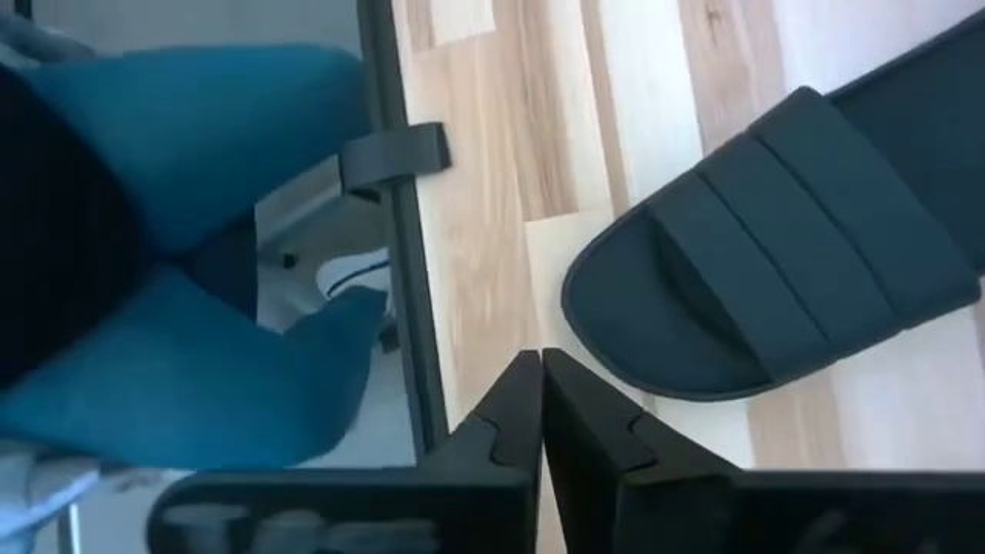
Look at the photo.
Someone sees this photo directly on a screen. Which half, right or left, should they look at to find the black slide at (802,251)?
right
If the gripper moved sideways into the black slide, which side of the gripper, left or right, would lead into the contact, as the camera sees it?
right
